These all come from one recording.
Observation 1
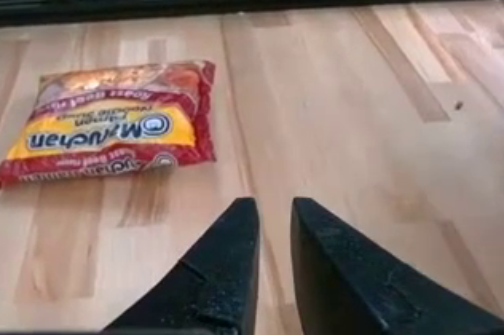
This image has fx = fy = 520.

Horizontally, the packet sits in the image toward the left.
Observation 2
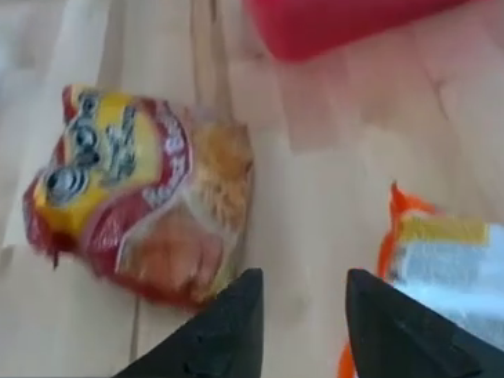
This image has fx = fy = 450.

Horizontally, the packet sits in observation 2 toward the left.
